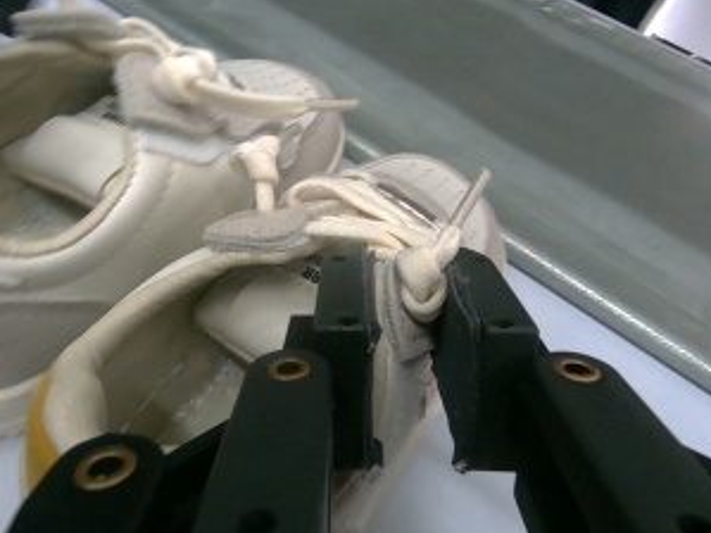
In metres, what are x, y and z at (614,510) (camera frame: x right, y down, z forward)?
(0.025, 0.023, 0.049)

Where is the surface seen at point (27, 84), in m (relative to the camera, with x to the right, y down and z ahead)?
(-0.066, -0.037, 0.102)

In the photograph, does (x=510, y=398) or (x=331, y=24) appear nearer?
(x=510, y=398)

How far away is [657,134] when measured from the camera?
0.289 m

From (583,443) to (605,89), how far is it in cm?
30.9

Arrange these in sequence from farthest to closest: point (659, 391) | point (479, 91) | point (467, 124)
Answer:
point (479, 91), point (467, 124), point (659, 391)

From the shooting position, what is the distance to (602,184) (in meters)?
0.246

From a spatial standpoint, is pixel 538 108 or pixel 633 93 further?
pixel 633 93

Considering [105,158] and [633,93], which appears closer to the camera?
[105,158]

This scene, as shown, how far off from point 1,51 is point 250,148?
5.5cm

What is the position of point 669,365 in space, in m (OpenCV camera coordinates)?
(0.113, 0.036, 0.186)

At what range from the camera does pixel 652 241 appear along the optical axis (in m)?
0.226

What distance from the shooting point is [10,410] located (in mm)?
105

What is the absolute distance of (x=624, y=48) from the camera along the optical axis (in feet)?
1.155

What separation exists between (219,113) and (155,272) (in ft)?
0.123

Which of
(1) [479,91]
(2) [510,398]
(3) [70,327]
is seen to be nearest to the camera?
(2) [510,398]

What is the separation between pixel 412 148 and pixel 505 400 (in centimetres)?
17.2

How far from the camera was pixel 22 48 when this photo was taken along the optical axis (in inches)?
4.22

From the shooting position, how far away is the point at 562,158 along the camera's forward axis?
9.95 inches

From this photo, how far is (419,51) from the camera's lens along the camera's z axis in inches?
11.45

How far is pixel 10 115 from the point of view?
10.3 cm

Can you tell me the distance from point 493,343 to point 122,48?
90 millimetres

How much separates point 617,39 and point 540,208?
0.212 metres
